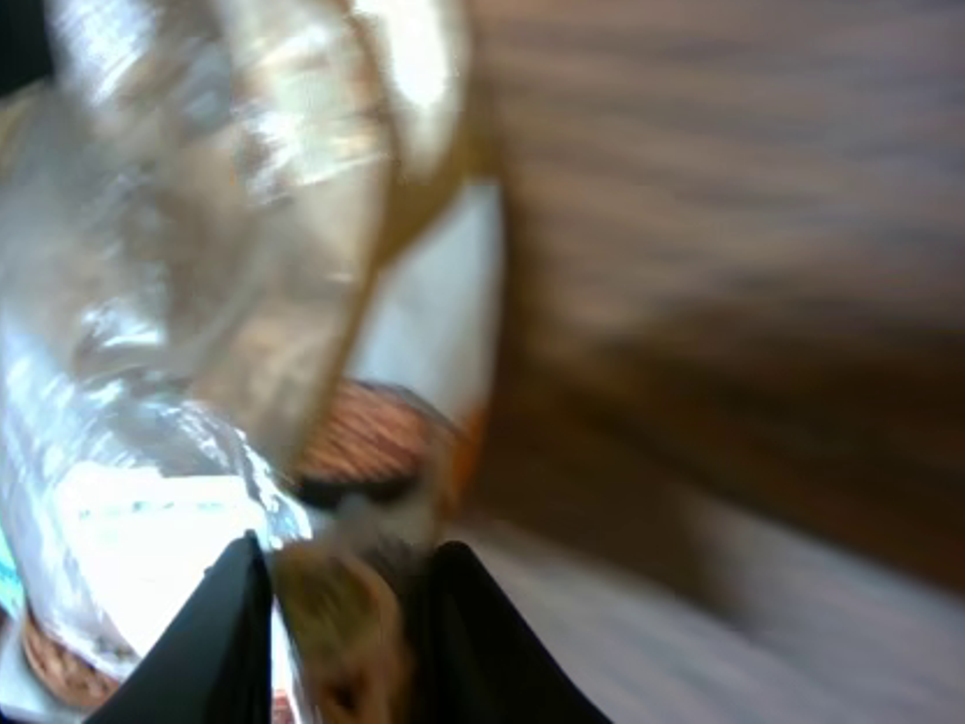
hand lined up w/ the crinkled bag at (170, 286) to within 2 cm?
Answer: no
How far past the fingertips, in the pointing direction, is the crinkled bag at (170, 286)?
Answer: around 3.8 cm
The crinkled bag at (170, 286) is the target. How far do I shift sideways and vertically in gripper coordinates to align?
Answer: left by 3.2 cm, up by 2.4 cm
